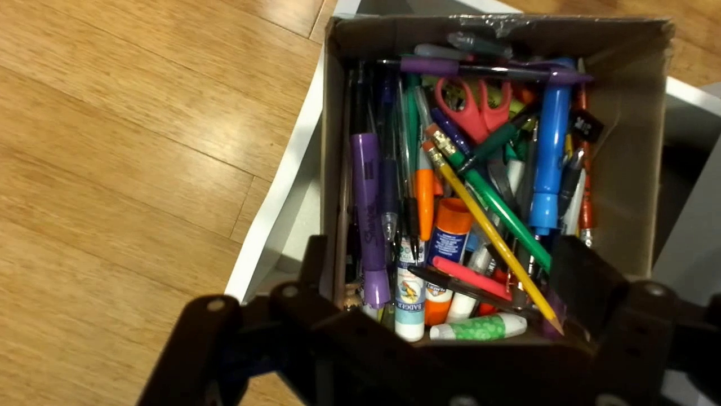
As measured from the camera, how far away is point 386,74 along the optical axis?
28.4 centimetres

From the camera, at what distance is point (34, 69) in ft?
2.56

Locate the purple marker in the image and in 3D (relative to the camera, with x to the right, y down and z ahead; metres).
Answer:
(369, 215), at (0.005, 0.006, 0.272)

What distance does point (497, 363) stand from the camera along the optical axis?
0.09 metres

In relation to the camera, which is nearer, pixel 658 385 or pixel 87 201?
pixel 658 385

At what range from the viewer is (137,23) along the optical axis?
2.516 feet

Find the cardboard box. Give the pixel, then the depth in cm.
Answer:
[631,170], 26.5 cm

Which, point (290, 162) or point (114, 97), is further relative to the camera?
point (114, 97)

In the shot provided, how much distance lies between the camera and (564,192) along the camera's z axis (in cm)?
28.6

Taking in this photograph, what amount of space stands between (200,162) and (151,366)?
0.43 metres

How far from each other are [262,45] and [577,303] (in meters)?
0.75

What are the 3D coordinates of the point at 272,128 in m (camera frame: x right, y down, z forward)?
(-0.169, -0.145, 0.783)

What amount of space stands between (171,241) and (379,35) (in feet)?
2.31

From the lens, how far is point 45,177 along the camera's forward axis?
31.61 inches

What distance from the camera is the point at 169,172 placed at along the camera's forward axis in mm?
796

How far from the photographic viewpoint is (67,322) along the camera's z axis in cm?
83.4

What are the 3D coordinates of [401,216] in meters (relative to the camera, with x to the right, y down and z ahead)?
(0.027, 0.008, 0.278)

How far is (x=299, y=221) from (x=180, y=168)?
0.44 meters

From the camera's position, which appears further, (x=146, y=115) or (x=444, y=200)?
(x=146, y=115)
